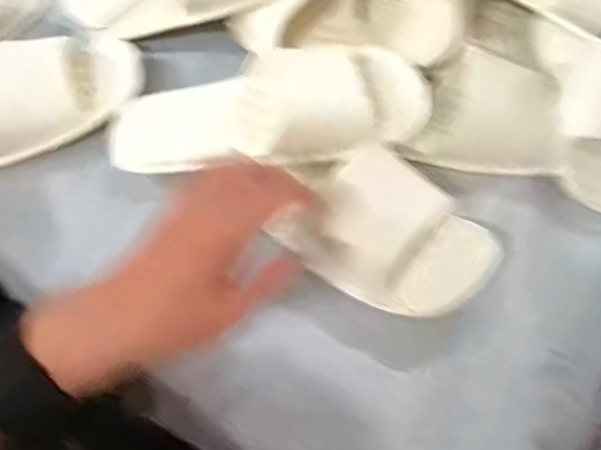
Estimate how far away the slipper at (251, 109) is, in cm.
46.2
